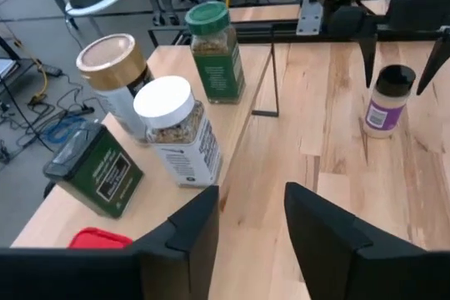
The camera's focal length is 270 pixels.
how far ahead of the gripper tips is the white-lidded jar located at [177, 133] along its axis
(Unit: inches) Approximately 4.0 in
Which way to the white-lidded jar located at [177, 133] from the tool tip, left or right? Left
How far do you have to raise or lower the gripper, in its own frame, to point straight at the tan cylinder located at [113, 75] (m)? 0.038 m up
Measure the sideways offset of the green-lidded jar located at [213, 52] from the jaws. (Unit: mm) 26 mm left
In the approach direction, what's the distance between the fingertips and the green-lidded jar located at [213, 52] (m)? Approximately 0.202 m
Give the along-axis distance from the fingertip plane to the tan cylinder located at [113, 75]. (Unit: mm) Approximately 153 mm
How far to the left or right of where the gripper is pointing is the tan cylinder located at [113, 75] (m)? 0.113 m left
